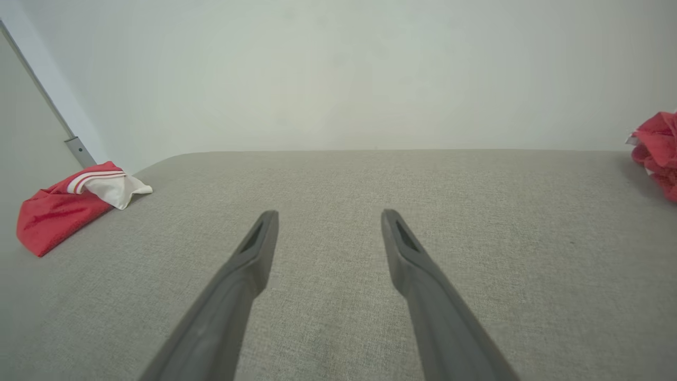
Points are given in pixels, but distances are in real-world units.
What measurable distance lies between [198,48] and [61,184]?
412 mm

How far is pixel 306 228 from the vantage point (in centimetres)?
25.0

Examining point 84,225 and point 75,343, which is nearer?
point 75,343

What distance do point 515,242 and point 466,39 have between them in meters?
0.366

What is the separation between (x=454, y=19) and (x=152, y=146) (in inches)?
35.07

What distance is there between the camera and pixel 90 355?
0.598ft

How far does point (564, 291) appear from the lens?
0.161 m

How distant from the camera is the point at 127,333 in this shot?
192mm

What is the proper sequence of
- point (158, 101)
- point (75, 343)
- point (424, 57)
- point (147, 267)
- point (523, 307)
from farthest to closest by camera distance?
point (158, 101) → point (424, 57) → point (147, 267) → point (75, 343) → point (523, 307)

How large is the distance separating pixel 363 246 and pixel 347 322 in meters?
0.065

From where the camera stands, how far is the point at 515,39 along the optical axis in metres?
0.396

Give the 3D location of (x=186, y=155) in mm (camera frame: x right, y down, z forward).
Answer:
(-328, -70, 556)

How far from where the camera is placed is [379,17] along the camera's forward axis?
44.2cm

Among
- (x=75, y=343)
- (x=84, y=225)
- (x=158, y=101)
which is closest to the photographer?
(x=75, y=343)

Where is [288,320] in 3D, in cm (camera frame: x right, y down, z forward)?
(-3.5, 9.1, 17.8)

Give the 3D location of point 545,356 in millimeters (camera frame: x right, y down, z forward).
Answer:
(112, 91, 135)

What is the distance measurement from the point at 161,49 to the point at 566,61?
838 mm

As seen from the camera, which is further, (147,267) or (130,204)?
(130,204)

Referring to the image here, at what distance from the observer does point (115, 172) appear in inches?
14.19

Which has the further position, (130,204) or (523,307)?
(130,204)

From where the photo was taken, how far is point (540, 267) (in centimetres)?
17.8

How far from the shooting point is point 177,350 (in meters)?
0.053

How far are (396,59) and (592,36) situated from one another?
0.288 meters
